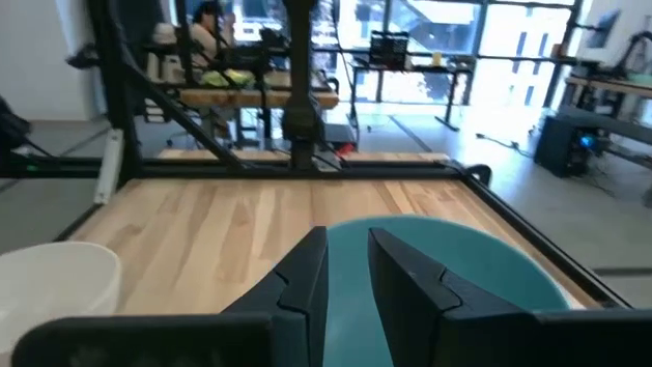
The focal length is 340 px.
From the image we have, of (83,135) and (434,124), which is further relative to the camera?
(434,124)

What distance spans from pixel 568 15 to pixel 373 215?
517.9cm

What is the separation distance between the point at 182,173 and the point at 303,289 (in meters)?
0.72

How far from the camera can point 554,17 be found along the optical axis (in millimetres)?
4238

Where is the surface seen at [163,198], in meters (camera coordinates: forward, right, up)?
(0.629, -0.305, -0.028)

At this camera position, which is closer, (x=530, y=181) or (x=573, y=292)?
(x=573, y=292)

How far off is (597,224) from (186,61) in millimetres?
2839

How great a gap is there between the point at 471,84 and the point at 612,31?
59.69 inches

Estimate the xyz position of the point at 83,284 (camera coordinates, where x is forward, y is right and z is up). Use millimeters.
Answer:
(359, -261, -109)

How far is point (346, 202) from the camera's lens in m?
0.65

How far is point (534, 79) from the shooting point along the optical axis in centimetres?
451.2

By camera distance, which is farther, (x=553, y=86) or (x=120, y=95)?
(x=553, y=86)

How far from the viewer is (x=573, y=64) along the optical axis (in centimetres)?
356.7

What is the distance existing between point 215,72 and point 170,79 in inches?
10.08

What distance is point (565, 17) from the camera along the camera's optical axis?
4238mm

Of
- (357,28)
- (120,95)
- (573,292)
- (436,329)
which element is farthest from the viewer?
(357,28)

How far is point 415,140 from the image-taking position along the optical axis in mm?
3720

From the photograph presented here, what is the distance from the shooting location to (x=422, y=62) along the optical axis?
4.32 meters

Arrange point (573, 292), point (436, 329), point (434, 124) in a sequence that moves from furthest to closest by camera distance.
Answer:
point (434, 124) → point (573, 292) → point (436, 329)

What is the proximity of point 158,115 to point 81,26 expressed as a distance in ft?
9.24

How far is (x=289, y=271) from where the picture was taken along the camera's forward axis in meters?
0.07

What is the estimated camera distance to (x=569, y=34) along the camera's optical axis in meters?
3.93

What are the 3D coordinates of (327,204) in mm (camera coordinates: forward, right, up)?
(638, 2, -40)
